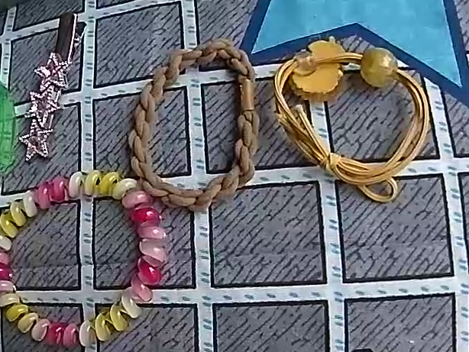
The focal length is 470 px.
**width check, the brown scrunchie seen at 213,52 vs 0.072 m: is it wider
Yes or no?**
no

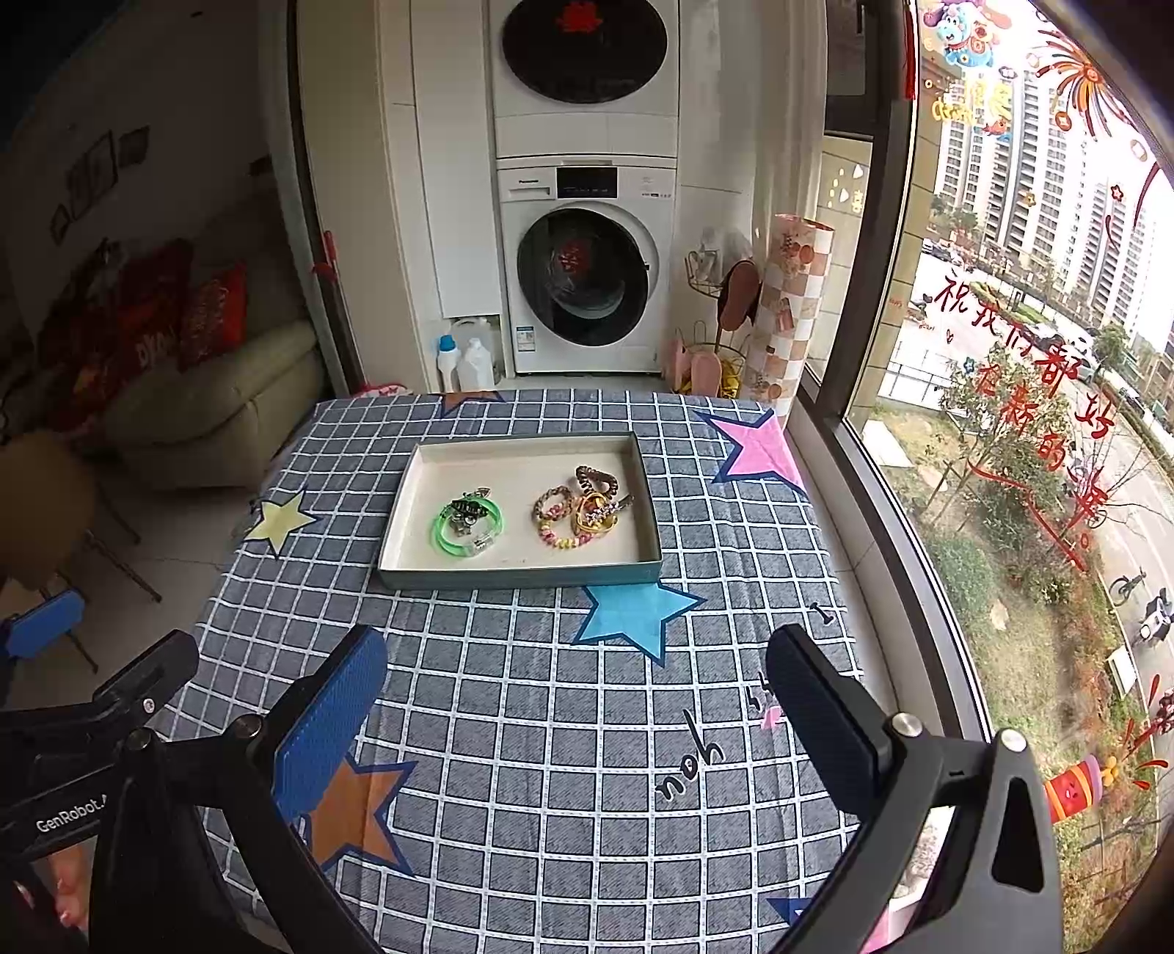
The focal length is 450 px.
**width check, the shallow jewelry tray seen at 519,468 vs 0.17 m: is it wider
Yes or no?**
yes

